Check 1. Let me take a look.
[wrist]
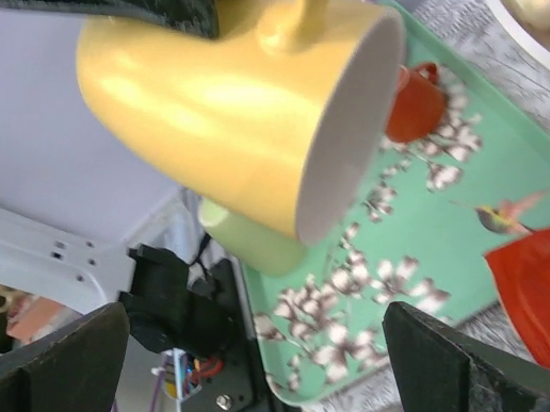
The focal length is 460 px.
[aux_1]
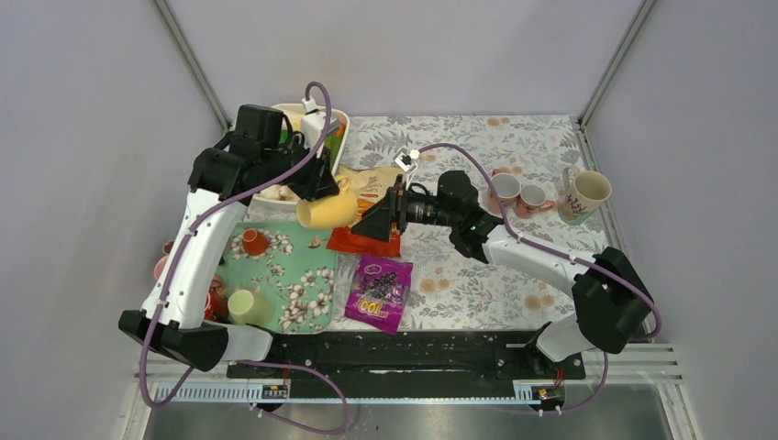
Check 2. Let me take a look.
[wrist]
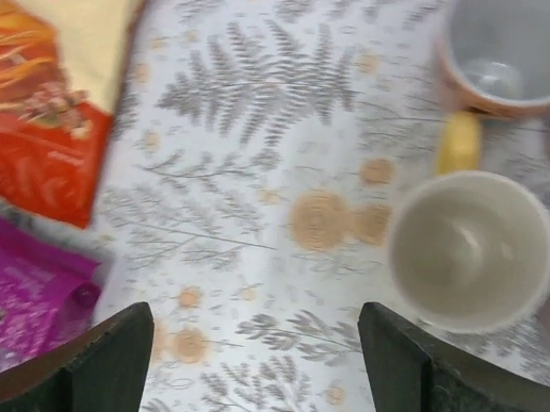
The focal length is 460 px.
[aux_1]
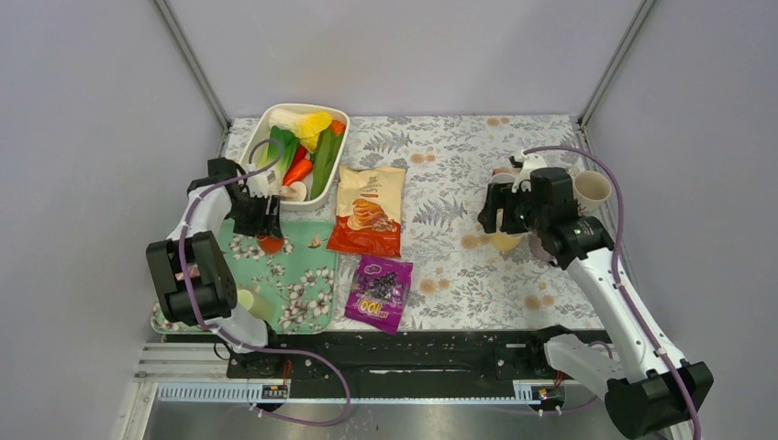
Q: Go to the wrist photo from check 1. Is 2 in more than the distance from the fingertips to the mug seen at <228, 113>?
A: no
